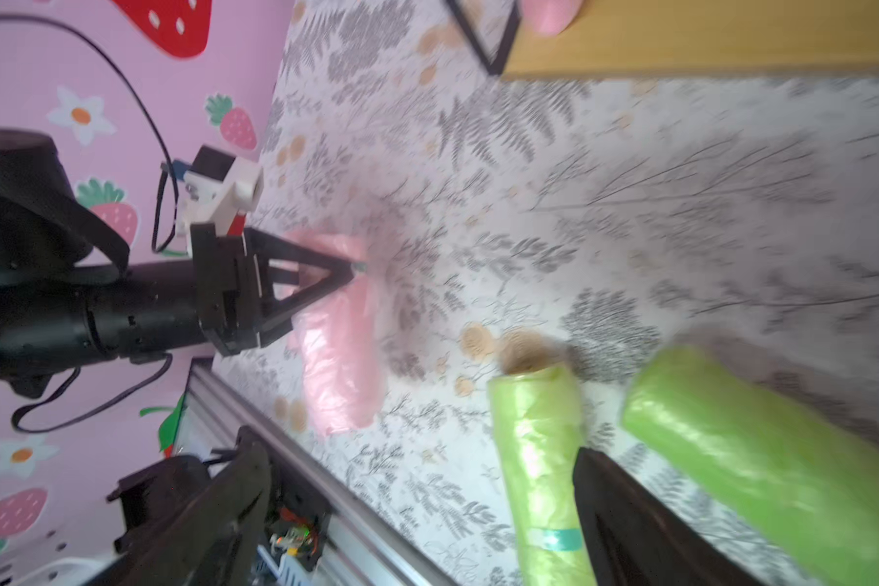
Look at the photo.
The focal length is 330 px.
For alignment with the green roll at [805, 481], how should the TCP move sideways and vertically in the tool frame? right by 16.2 cm and down by 4.1 cm
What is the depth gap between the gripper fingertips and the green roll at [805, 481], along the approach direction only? 2.8 cm
